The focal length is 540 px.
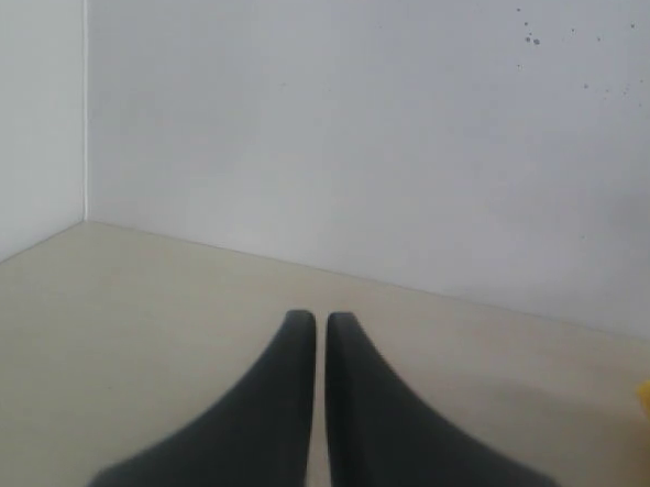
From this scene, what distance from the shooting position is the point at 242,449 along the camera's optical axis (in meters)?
0.064

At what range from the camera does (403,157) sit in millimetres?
517

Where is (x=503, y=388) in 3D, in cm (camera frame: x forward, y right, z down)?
(42.8, 13.9, 11.3)

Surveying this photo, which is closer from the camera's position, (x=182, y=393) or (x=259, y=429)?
(x=259, y=429)

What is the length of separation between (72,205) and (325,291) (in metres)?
0.290

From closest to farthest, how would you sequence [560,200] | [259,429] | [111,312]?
[259,429], [111,312], [560,200]

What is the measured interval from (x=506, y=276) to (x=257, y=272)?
9.96 inches

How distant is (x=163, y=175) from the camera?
574 millimetres

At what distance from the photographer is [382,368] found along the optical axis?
9.1 cm

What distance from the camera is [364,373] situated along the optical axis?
88 mm

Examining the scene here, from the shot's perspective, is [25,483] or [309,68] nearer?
[25,483]

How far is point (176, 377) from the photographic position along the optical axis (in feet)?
1.263

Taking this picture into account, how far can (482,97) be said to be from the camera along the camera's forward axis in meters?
0.488

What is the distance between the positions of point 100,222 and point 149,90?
0.542 ft

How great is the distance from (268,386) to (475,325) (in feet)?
1.543

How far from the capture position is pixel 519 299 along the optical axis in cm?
55.6

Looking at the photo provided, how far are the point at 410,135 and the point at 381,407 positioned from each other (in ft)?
1.496

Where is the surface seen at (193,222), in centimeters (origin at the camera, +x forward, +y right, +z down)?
(58.8, -14.3, -2.3)

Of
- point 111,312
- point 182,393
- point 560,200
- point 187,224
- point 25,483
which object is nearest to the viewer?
point 25,483

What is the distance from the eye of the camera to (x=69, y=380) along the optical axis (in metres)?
0.367

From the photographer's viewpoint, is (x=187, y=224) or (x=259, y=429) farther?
(x=187, y=224)

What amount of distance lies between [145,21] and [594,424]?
0.520 m

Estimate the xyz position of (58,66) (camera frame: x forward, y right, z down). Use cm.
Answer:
(51.9, -25.4, -17.0)
